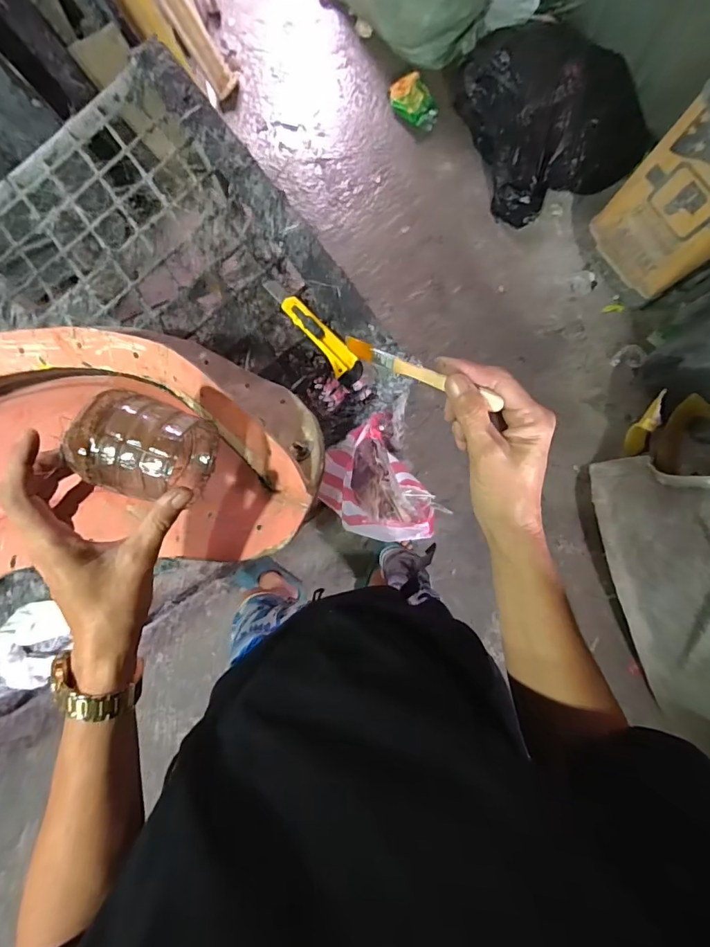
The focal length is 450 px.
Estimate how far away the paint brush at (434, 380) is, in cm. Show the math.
Edge pixels: (346, 344), (503, 406)
Real size across the view ~ 12.5 cm
Size in the image = sqrt((503 - 346)**2 + (406 - 344)**2) = 169 px
Depth = focal length * real size / size in the image = 450 * 12.5 / 169 = 33.3 cm
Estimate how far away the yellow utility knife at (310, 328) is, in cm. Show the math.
Edge pixels: (273, 280), (356, 382)
Real size across the view ~ 17.8 cm
Size in the image = sqrt((356 - 273)**2 + (382 - 280)**2) = 132 px
Depth = focal length * real size / size in the image = 450 * 17.8 / 132 = 60.7 cm
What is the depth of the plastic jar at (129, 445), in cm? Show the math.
Edge pixels: (69, 424), (213, 470)
Real size across the view ~ 11.6 cm
Size in the image = sqrt((213 - 69)**2 + (470 - 424)**2) = 151 px
Depth = focal length * real size / size in the image = 450 * 11.6 / 151 = 34.6 cm
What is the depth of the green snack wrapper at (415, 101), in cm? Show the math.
Edge pixels: (399, 78), (428, 131)
Real size across the view ~ 19.9 cm
Size in the image = sqrt((428 - 399)**2 + (131 - 78)**2) = 60 px
Depth = focal length * real size / size in the image = 450 * 19.9 / 60 = 149.2 cm
